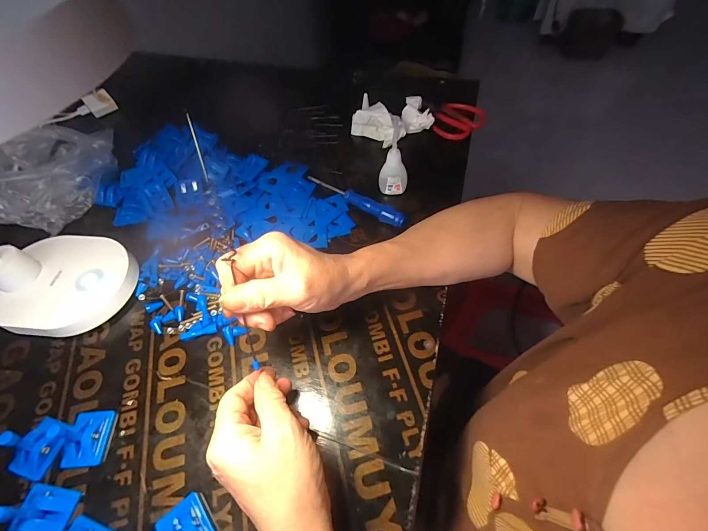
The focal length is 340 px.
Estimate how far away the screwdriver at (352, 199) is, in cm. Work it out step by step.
Opposite edges: (308, 179), (405, 219)
True span across the line of sight ≈ 13.5 cm
Span in pixels = √((405 - 308)² + (219 - 179)²) = 105 px
Depth = focal length · true span / span in pixels = 340 · 13.5 / 105 = 43.7 cm
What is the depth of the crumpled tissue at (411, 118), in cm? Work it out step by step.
Opposite edges: (351, 117), (433, 123)
True span across the line of sight ≈ 11.8 cm
Span in pixels = √((433 - 351)² + (123 - 117)²) = 82 px
Depth = focal length · true span / span in pixels = 340 · 11.8 / 82 = 48.9 cm
